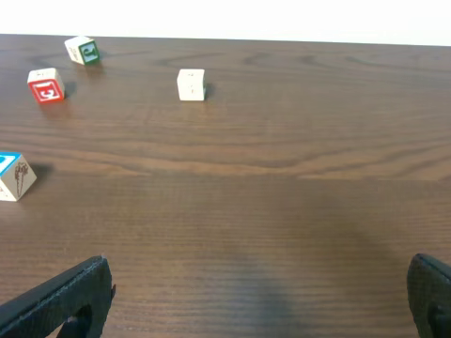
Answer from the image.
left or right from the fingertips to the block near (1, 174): left
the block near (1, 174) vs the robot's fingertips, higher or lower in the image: higher
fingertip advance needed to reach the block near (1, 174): 14.8 cm
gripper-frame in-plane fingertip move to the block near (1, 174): left 20.7 cm, down 3.6 cm
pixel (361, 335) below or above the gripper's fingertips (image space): below
